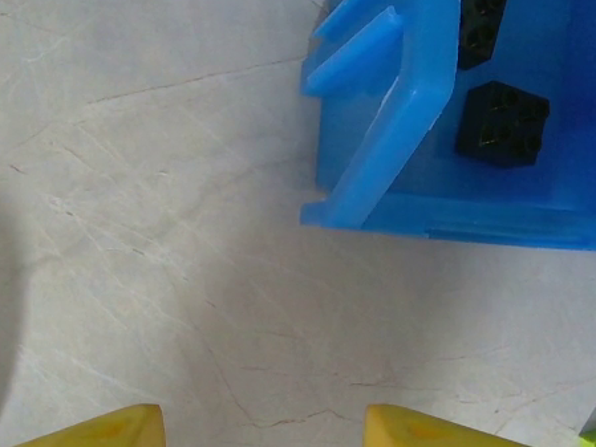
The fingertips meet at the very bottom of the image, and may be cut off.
- Suppose you drive the end effector forward by 1.4 inches. Would you still come up short of the bin near column 388, row 142? Yes or no?
- Yes
- Quick one: in the hand's frame, is the bin near column 388, row 142 up or down from the tool line, and how far?
- 1.3 inches up
- Q: lateral offset of the bin near column 388, row 142 from the end effector's fingertips.
- 1.4 inches right
